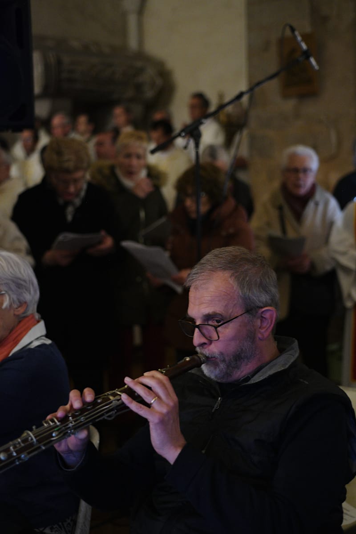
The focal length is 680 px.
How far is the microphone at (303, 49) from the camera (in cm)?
308.8
